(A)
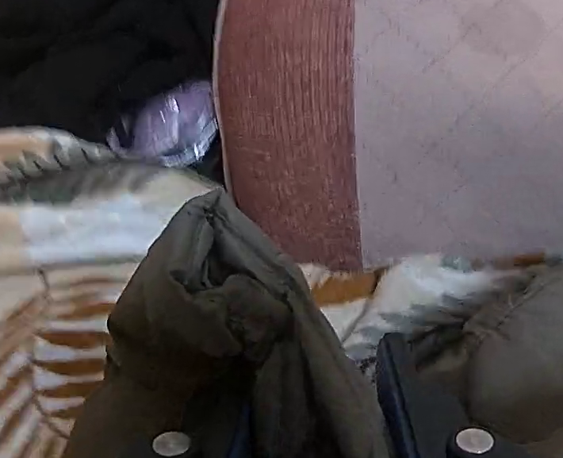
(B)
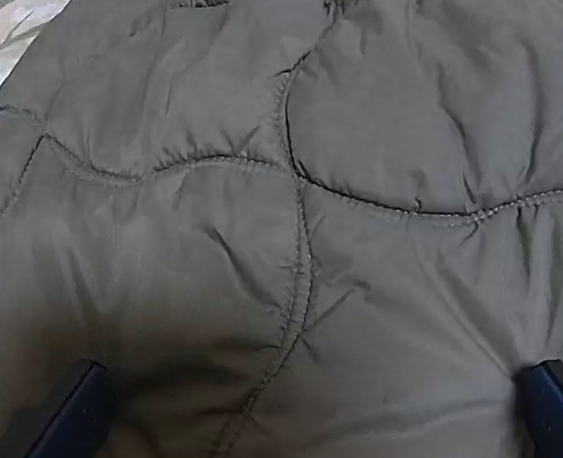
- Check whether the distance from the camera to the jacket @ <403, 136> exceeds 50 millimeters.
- Yes
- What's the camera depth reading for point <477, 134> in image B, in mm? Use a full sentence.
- The distance from the camera to point <477, 134> in image B is 116 millimeters.
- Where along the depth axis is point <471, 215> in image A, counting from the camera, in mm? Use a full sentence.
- The photo places point <471, 215> in image A at a depth of 287 millimeters.
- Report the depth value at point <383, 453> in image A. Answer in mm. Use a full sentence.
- Point <383, 453> in image A is at a depth of 79 millimeters.
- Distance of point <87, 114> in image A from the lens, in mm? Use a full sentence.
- Judging by eye, point <87, 114> in image A is 362 millimeters from the camera.
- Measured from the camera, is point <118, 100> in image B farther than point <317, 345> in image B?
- Yes
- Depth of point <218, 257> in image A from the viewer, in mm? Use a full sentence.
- Point <218, 257> in image A appears at a camera distance of 107 millimeters.
